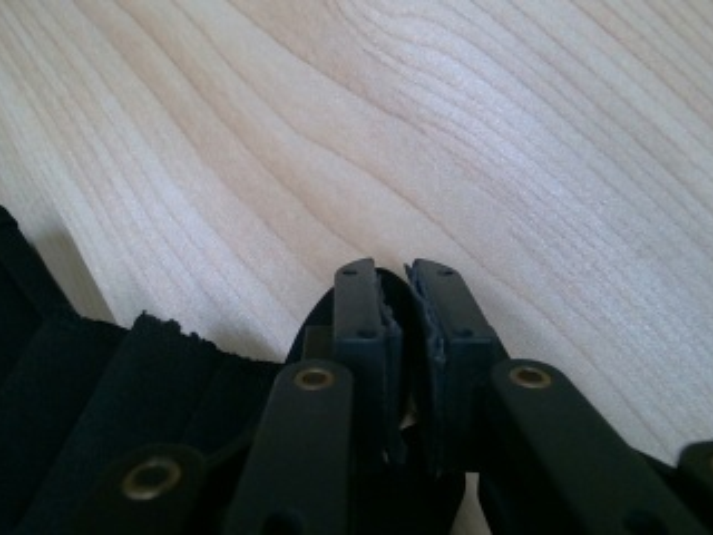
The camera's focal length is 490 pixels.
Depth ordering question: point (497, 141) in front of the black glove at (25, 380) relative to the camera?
no
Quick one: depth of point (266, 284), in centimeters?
Close to 11.9 cm.
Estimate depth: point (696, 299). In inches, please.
4.2 in from the camera.
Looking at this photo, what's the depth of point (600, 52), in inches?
Looks like 4.7 in.
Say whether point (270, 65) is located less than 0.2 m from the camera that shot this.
yes
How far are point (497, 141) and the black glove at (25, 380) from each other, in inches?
Around 4.4 in.
